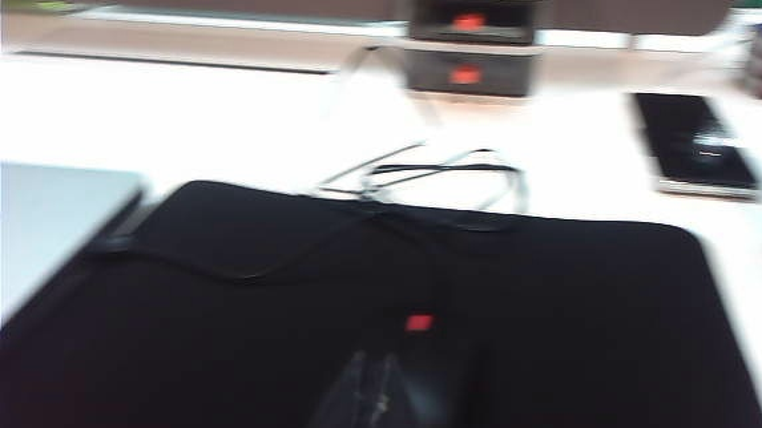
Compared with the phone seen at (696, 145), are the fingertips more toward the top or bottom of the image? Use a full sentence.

The fingertips are nearer the bottom of the image than the phone seen at (696, 145).

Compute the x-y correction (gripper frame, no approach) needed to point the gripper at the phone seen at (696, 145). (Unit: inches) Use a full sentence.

The alignment correction needed for the phone seen at (696, 145) in the tool frame is 8.1 inches right and 6.5 inches down.

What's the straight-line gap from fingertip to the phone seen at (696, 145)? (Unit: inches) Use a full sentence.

The separation between the fingertips and the phone seen at (696, 145) measures 17.0 inches.

